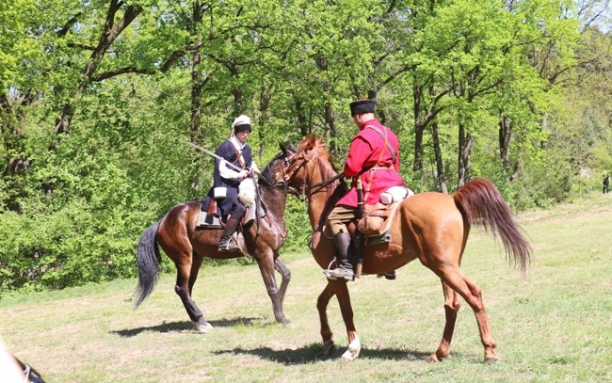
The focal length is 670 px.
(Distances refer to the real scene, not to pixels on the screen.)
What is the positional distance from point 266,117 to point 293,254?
1011 centimetres

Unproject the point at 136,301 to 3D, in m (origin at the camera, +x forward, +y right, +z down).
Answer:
(11.85, -2.99, 1.94)

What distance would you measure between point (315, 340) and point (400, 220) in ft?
9.47

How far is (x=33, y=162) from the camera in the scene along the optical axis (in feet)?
79.0

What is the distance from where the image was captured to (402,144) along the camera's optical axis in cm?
4338

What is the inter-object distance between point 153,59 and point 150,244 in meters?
15.5

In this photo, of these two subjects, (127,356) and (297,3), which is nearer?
(127,356)

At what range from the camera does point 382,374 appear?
6.86 m

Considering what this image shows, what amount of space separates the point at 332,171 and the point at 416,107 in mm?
31080

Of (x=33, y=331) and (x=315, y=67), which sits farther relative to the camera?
(x=315, y=67)

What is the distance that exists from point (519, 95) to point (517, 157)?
5537 millimetres

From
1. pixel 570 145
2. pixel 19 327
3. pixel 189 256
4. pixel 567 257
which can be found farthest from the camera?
pixel 570 145

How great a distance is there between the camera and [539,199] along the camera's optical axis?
3853 centimetres

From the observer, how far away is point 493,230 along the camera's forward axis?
7035 mm

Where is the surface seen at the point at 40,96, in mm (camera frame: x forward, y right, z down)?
(28344, -11142, -3998)

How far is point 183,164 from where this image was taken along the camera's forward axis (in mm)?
26297

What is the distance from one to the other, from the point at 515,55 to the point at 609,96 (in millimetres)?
36257

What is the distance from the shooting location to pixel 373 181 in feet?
25.2

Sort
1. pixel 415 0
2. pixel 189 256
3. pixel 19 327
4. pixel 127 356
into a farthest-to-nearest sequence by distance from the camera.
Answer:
pixel 415 0 > pixel 19 327 > pixel 189 256 > pixel 127 356

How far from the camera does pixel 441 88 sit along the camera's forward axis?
42375 millimetres

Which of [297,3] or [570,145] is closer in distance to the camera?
[297,3]

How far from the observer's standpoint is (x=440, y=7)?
115 feet

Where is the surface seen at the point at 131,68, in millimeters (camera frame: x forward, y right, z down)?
(26750, -6930, -4894)
